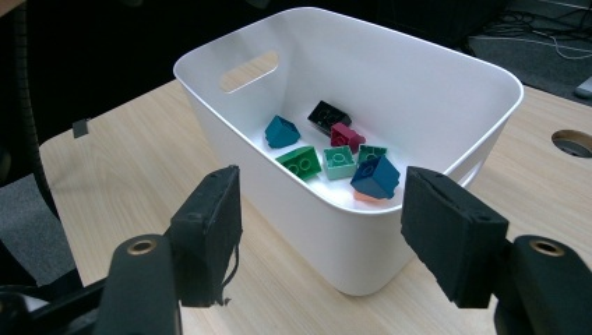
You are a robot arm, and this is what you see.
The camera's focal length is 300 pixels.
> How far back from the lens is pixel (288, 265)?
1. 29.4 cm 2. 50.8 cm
1. 29.4 cm
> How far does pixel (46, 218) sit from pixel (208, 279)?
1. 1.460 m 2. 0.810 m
1. 1.460 m
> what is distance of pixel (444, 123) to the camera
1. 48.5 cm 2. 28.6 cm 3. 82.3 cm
2. 28.6 cm
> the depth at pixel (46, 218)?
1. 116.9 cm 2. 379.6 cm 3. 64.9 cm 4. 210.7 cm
1. 116.9 cm
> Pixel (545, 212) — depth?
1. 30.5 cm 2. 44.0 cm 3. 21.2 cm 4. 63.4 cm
1. 30.5 cm
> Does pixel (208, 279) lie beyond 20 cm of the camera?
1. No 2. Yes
1. No
